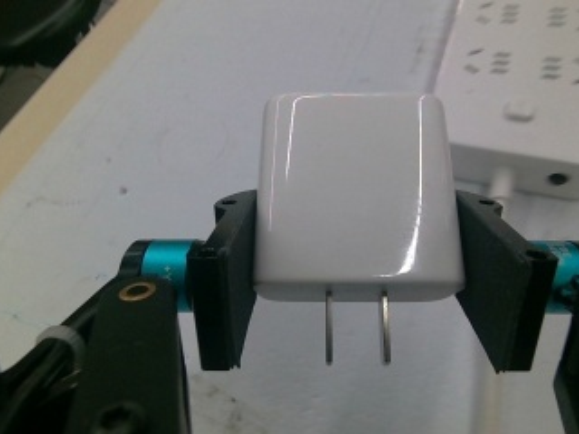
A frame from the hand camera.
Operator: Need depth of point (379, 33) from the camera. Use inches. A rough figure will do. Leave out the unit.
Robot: 11
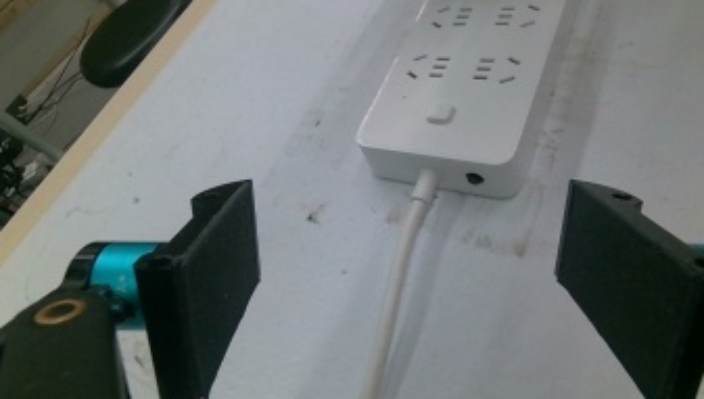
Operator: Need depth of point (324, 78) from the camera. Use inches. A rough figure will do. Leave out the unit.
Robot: 13
